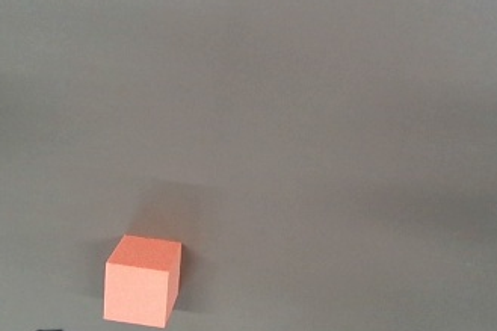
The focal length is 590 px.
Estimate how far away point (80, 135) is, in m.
0.57
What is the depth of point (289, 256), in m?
0.60
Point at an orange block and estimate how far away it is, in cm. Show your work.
Position in the image: (142, 280)
Edges: (136, 322), (147, 237)
Size in the image = sqrt((147 - 136)**2 + (322 - 237)**2) = 86 px
Actual size ~ 8.3 cm
Distance from the camera = focal length * actual size / size in the image = 590 * 8.3 / 86 = 56.9 cm
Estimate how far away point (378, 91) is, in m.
0.55
